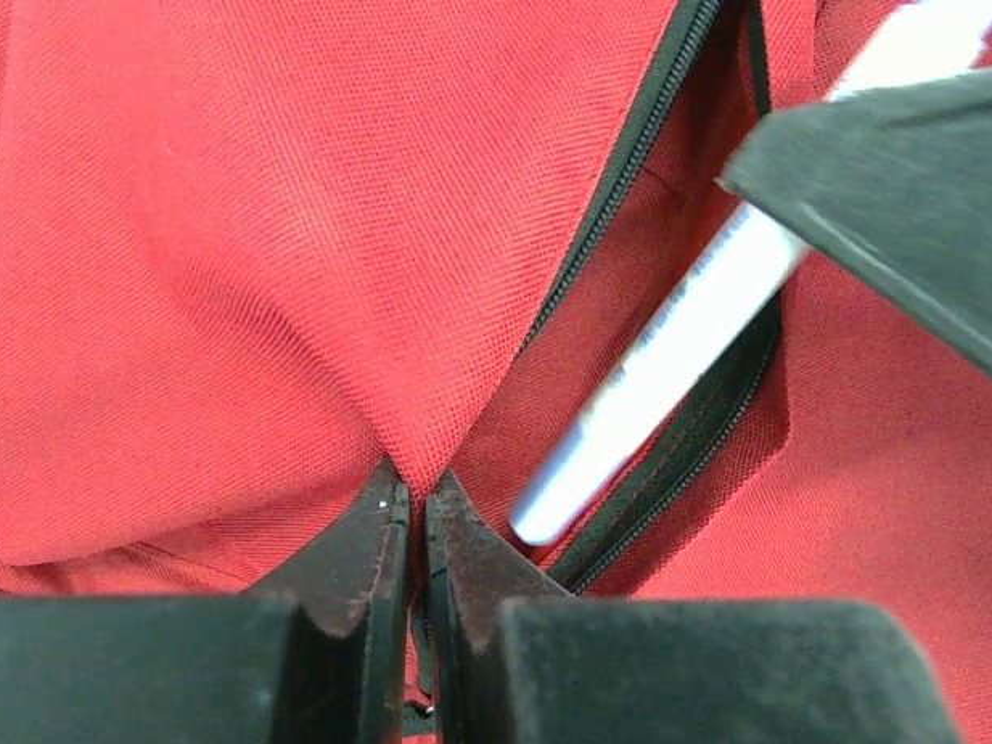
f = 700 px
depth from camera, the red bag fabric at (177, 232) vs the pen at (925, 47): farther
Moving the pen at (925, 47) over to the red bag fabric at (177, 232) requires a horizontal shift in the frame to the left.
Sliding the red bag fabric at (177, 232) over to the pen at (925, 47) would move it in the image in this vertical direction: up.
